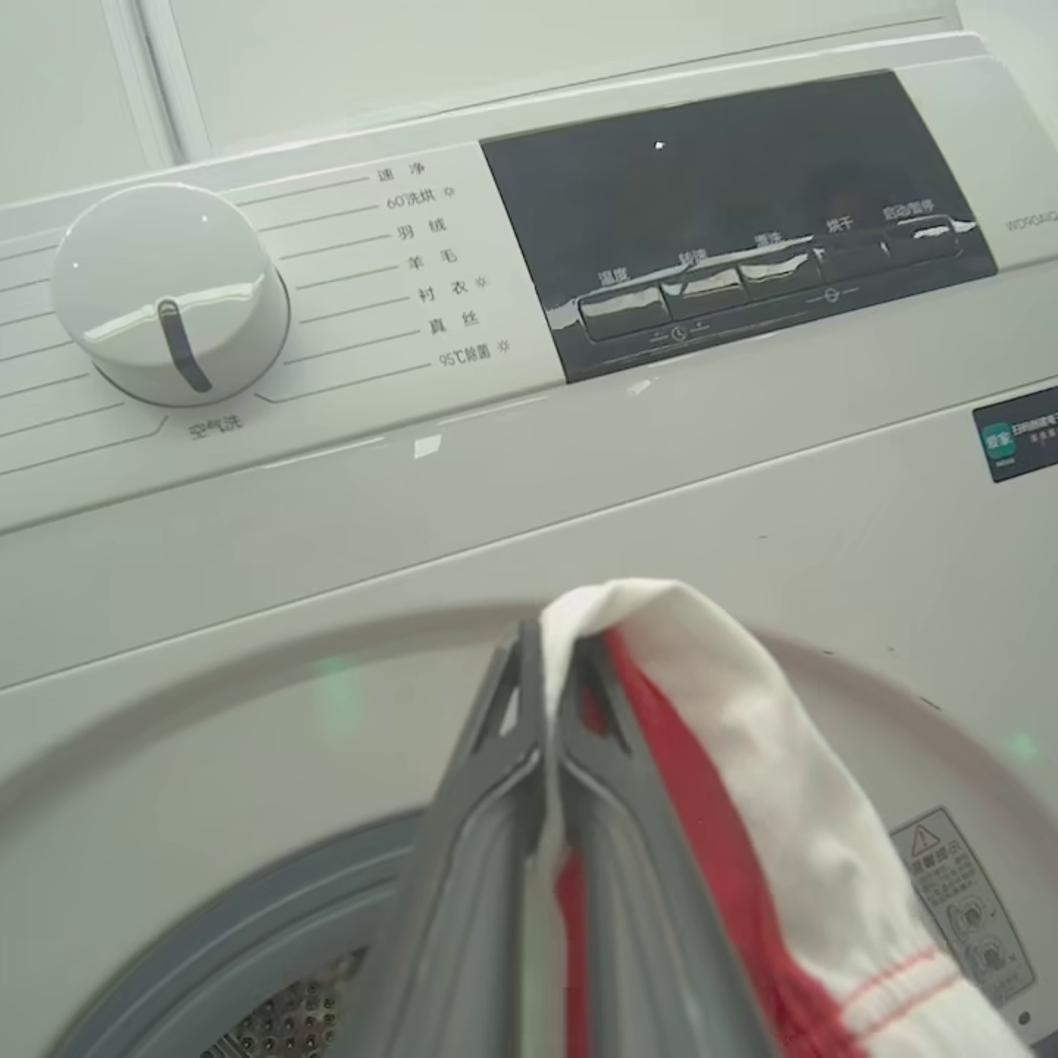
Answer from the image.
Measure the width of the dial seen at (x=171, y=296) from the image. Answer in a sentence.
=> The true width of the dial seen at (x=171, y=296) is 48 mm.
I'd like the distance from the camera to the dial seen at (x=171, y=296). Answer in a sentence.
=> The distance from the camera to the dial seen at (x=171, y=296) comes out to 169 mm.
